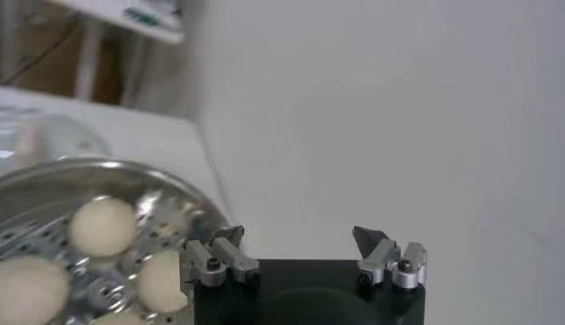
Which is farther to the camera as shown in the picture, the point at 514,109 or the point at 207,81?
the point at 207,81

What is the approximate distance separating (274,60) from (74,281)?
20.75 inches

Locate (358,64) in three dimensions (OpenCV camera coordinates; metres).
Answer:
(0.115, -0.156, 0.455)

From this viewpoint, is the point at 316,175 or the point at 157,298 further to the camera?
the point at 316,175

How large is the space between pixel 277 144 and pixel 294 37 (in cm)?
22.2

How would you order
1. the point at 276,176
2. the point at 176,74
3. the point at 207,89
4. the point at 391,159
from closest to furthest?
1. the point at 391,159
2. the point at 276,176
3. the point at 207,89
4. the point at 176,74

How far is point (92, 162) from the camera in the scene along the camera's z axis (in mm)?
369

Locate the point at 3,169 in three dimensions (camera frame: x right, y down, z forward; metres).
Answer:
(-0.508, 0.010, 0.516)

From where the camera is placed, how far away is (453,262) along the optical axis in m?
0.33

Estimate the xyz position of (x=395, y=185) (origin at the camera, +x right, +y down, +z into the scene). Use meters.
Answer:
(0.150, 0.029, 0.395)

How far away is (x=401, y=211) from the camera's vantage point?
0.39m

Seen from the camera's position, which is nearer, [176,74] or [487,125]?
[487,125]

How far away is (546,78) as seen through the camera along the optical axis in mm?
279

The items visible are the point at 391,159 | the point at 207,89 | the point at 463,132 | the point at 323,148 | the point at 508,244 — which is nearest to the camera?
the point at 508,244

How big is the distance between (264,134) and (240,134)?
0.10 m

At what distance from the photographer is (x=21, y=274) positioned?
27.3 cm

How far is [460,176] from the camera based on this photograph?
33.3 centimetres

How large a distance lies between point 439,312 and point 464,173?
16.8cm

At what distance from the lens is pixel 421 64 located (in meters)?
0.38

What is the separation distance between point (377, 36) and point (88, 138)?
64.6 centimetres

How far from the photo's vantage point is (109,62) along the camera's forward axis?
1365mm

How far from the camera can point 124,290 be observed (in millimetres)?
349

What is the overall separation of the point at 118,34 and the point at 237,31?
0.85 m
